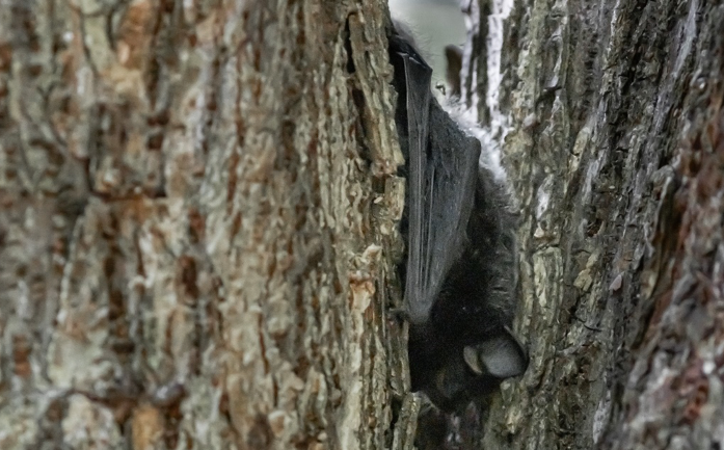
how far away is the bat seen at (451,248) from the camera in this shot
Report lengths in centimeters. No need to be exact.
22 cm
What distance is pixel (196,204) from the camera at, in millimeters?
171 mm
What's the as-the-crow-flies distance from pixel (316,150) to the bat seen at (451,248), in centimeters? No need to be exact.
5 cm
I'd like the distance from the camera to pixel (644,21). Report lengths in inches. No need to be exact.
8 in
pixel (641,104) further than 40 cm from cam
no
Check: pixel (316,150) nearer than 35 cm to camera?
yes
